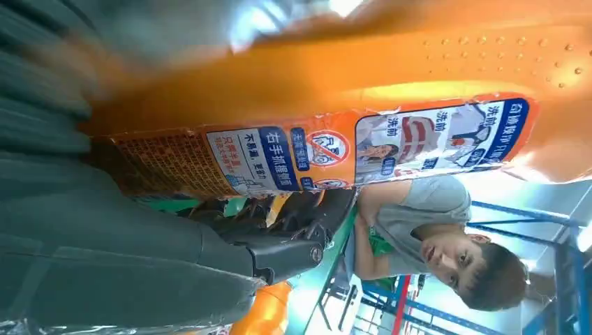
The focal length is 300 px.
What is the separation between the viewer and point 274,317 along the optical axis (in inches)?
16.80

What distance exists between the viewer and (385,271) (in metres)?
1.039

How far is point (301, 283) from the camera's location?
0.652 m

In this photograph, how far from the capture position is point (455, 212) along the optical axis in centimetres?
83.5

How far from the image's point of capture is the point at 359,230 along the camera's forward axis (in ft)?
3.292
